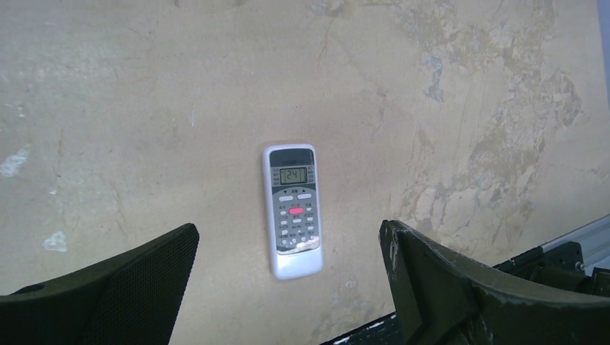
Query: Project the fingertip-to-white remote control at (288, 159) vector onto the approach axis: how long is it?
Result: 13.1 cm
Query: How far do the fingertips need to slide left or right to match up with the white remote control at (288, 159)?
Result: left: 1.2 cm
